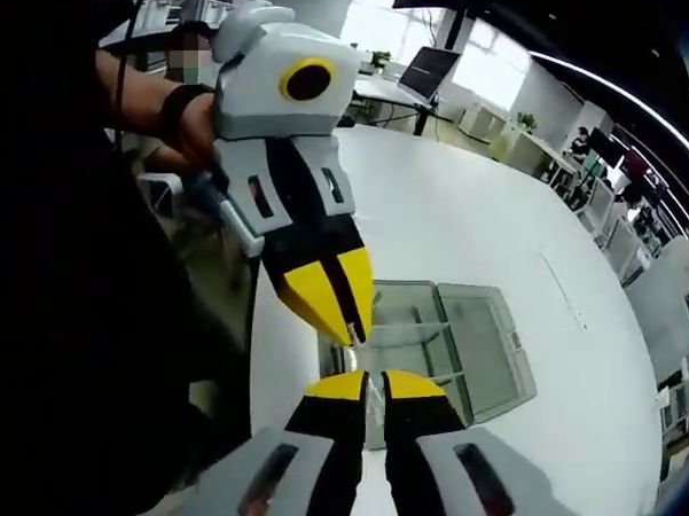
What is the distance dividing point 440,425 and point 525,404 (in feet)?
0.937

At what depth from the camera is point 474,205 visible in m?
0.495

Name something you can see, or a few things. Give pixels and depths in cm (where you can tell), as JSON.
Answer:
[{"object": "white desk", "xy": [462, 236], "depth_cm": 40.5}, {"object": "clear divider", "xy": [397, 341]}, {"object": "fixture", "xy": [485, 361], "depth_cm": 22.9}]

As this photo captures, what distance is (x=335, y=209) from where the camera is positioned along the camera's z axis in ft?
0.443

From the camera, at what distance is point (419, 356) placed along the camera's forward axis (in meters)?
0.245

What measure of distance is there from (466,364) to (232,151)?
0.282 metres

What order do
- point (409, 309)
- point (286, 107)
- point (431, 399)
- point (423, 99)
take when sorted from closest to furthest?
point (431, 399)
point (286, 107)
point (409, 309)
point (423, 99)

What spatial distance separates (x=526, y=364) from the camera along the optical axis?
0.714 ft

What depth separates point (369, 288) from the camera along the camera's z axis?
0.426 feet

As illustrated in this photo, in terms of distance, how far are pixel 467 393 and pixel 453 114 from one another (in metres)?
5.369

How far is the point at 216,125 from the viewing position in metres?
0.106

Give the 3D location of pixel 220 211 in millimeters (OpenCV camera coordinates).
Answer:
(-60, -23, 106)

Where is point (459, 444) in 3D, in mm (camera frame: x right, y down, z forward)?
(31, 53, 48)

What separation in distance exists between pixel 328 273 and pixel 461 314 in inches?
8.01

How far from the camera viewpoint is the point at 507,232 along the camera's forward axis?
0.455 m

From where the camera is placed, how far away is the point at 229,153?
4.35 inches

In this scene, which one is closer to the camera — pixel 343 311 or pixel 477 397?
pixel 343 311

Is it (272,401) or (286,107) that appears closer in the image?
(286,107)
